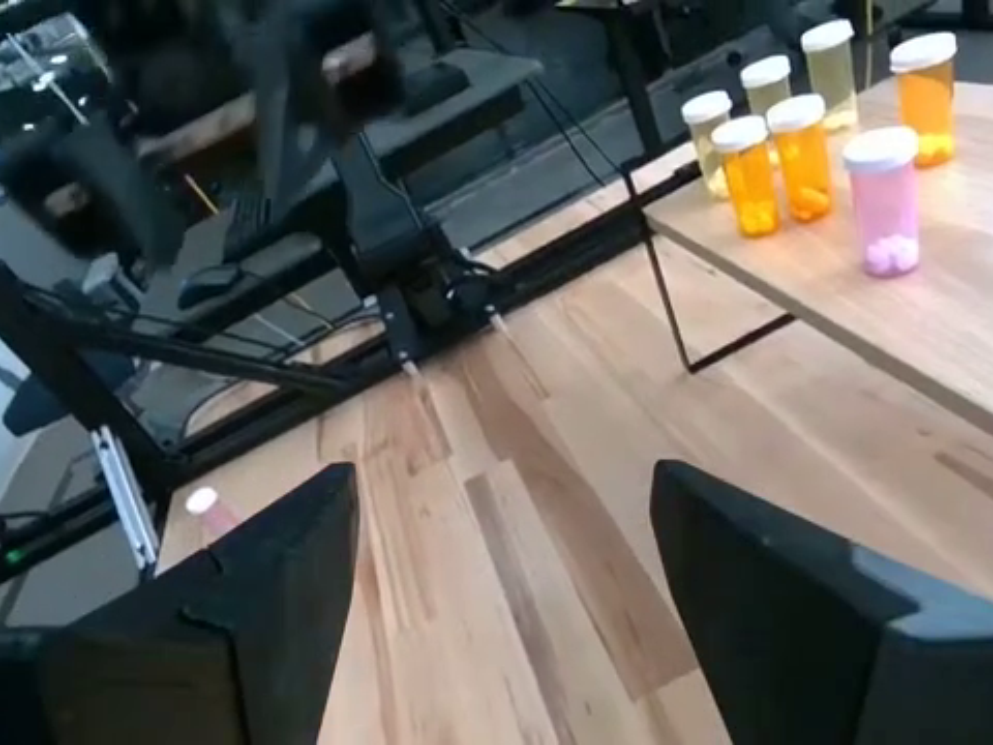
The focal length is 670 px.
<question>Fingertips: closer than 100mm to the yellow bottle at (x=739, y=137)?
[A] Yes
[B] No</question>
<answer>[B]</answer>
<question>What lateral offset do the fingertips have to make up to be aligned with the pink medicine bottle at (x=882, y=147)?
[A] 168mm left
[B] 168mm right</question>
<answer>[B]</answer>
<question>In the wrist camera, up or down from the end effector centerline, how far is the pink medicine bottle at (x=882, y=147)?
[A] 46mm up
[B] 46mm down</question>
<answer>[A]</answer>
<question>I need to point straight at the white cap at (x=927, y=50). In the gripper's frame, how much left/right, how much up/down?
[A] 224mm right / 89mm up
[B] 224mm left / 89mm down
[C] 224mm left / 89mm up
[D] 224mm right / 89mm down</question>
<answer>[A]</answer>
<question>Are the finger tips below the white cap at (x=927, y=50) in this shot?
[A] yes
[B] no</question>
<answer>[A]</answer>
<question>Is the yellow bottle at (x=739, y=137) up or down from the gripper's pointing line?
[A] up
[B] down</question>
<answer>[A]</answer>
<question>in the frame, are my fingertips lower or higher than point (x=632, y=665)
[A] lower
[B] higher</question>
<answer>[B]</answer>
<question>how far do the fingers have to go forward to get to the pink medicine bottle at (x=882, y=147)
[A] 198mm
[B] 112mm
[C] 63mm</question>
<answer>[A]</answer>
